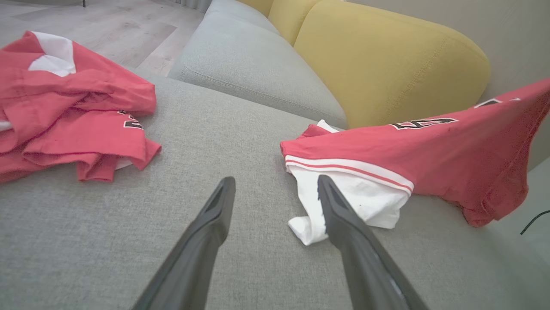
From the point at x=204, y=273, how far is the point at x=274, y=172 in m? No need to be exact. Answer in JSON.
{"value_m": 0.19}
Estimate depth: the point at x=380, y=146. (in m) No need to be exact. Answer in JSON.
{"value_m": 0.24}
Of the point at x=274, y=172 and the point at x=187, y=238, which has the smaller depth? Answer in JSON.
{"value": "point at x=187, y=238"}
please estimate depth for the point at x=238, y=119
(in m) No need to be exact. Answer in JSON.
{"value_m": 0.32}
camera distance: the point at x=204, y=273 less than the point at x=285, y=155? Answer in JSON.
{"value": true}
How far is the point at x=380, y=146 located from the point at x=222, y=65 in m? No need to be exact. Answer in JSON.
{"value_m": 0.49}
